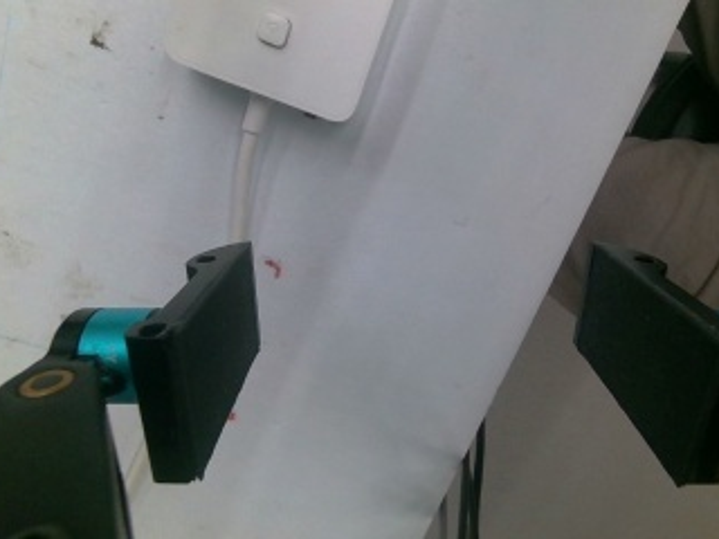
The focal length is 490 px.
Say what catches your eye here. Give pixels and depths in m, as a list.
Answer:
- button [275, 43]: 0.205 m

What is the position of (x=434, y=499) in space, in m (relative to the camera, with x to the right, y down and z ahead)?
(0.047, 0.145, 0.304)

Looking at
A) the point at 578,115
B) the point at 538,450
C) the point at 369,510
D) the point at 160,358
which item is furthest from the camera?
the point at 538,450

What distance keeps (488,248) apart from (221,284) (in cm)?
19.3

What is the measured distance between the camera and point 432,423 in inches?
11.38

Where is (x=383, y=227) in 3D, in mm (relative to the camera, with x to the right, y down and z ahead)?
(13, -22, 257)

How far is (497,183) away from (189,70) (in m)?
0.162

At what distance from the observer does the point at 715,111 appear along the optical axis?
45.3 cm

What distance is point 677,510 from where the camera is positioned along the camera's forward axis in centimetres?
110.5

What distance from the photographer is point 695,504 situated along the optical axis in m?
1.101

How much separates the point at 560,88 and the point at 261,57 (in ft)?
0.472

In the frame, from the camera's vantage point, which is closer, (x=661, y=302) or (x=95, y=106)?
(x=661, y=302)

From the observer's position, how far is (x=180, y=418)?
7.7 centimetres

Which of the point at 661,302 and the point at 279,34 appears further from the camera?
the point at 279,34

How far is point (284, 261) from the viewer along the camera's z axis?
0.263m

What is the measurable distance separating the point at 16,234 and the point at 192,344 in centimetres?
23.7

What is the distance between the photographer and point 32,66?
23.6 cm

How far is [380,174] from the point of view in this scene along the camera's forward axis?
0.250 metres
